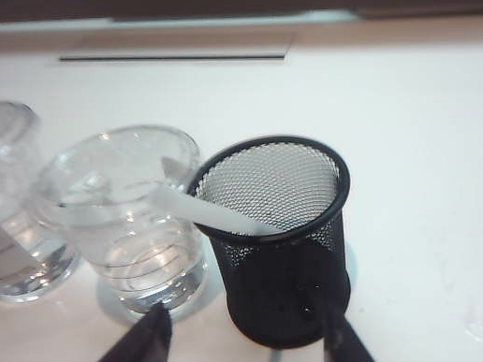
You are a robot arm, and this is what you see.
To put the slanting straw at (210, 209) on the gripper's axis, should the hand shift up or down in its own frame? down
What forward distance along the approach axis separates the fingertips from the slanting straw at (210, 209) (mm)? around 112mm
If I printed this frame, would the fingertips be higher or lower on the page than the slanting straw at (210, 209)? lower
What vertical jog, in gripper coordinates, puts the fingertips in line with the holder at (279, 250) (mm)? 71mm down
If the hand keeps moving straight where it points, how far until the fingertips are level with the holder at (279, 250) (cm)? around 9.5cm
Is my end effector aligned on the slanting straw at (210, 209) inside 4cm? nope
